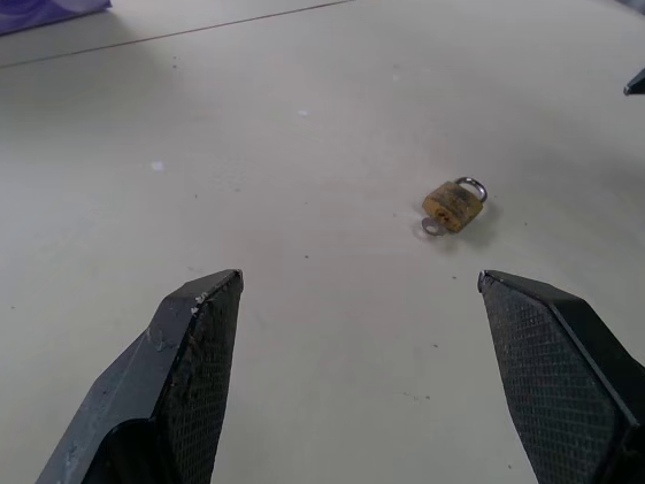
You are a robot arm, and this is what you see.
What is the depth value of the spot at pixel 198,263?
Roughly 18.4 cm.
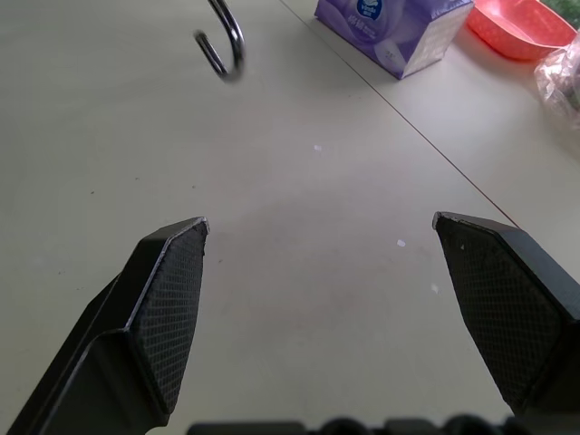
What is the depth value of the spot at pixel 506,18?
Roughly 46.8 cm.
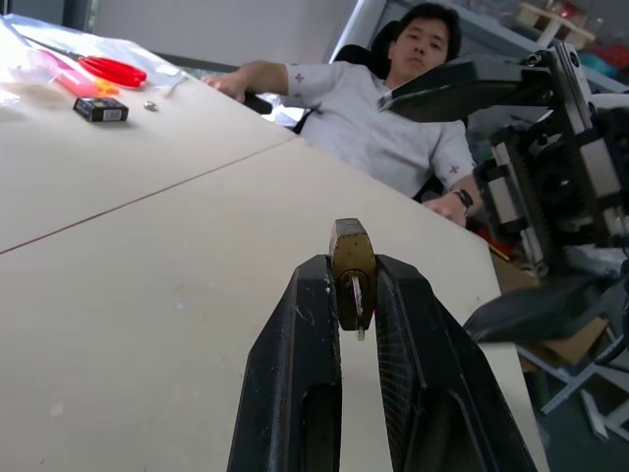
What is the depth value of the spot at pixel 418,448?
Roughly 6.3 cm.
